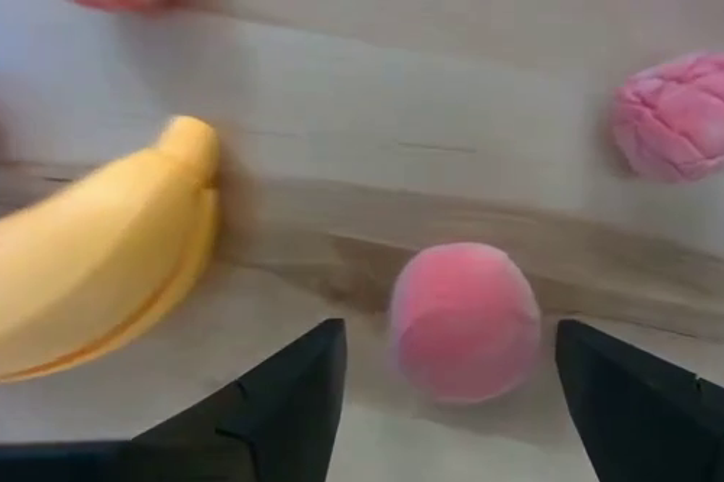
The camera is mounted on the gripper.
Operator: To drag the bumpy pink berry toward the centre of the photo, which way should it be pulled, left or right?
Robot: Left
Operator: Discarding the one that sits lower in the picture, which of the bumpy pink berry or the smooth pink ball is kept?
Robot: The bumpy pink berry
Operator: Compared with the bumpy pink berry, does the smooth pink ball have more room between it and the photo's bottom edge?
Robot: No
